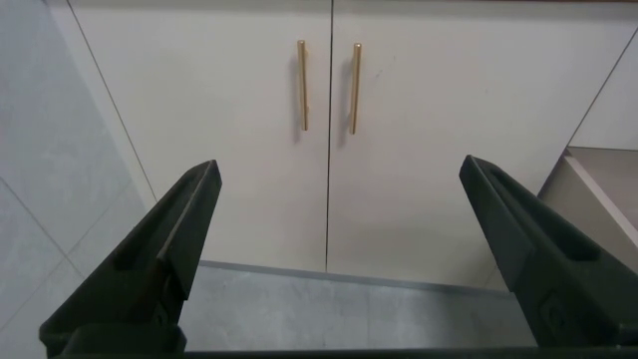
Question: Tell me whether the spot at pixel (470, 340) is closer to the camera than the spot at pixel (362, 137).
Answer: No

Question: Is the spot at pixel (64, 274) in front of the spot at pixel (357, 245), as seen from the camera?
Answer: Yes

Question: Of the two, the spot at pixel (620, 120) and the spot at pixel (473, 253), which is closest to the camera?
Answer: The spot at pixel (620, 120)

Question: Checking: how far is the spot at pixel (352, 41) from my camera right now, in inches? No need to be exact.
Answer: 18 inches

